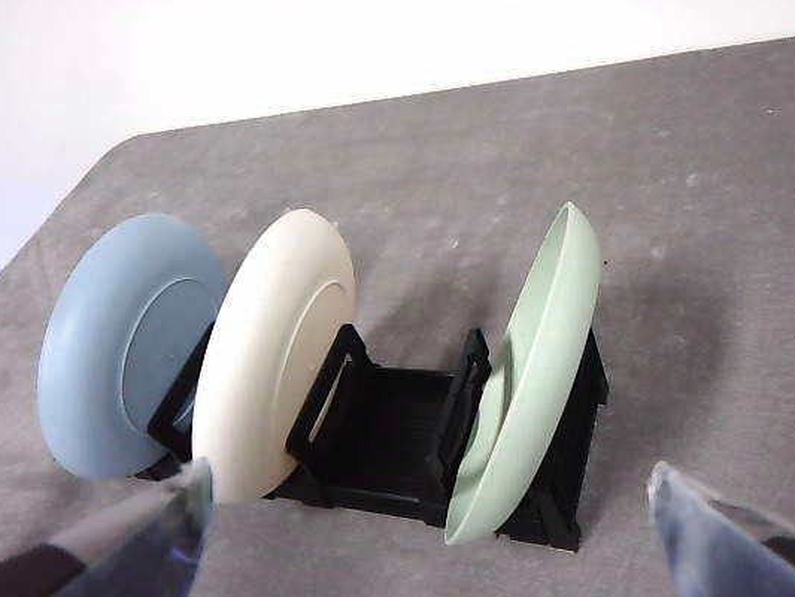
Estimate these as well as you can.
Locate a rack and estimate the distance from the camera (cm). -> (x=396, y=432), 49.9 cm
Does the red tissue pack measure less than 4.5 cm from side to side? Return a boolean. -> I don't see any red tissue pack in this image.
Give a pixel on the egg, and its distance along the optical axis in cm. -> I don't see an egg.
